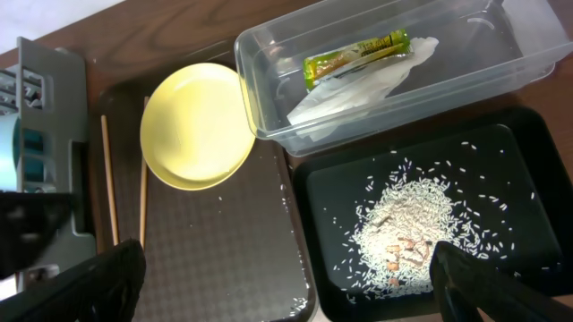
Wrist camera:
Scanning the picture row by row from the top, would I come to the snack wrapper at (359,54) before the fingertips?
Yes.

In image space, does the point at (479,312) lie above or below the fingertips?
In the photo, the point at (479,312) is below the fingertips.

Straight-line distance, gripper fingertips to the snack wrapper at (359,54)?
About 13.0 in from the snack wrapper at (359,54).

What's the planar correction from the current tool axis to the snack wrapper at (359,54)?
Shift 3.6 in to the right and 1.6 in up.

